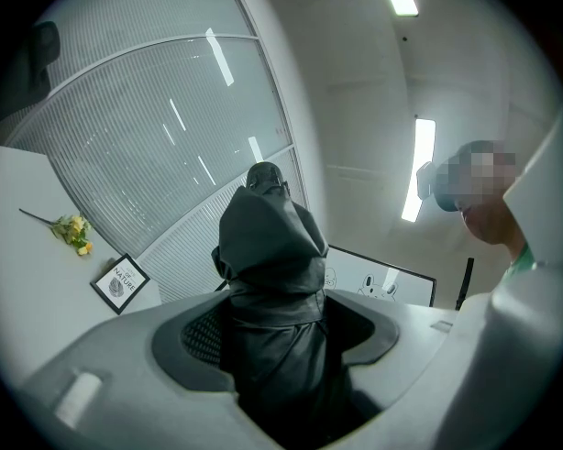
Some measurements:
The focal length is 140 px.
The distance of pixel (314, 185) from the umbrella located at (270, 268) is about 1.97 metres.
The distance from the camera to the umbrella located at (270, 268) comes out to 0.09 metres.
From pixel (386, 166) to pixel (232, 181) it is 1.90 metres.
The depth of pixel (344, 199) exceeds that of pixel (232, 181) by 1.26 metres.
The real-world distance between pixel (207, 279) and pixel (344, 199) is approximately 2.24 metres.
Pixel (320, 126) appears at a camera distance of 1.62 metres.
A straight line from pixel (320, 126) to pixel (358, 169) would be 0.80 metres long.
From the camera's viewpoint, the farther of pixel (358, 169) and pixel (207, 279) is pixel (358, 169).
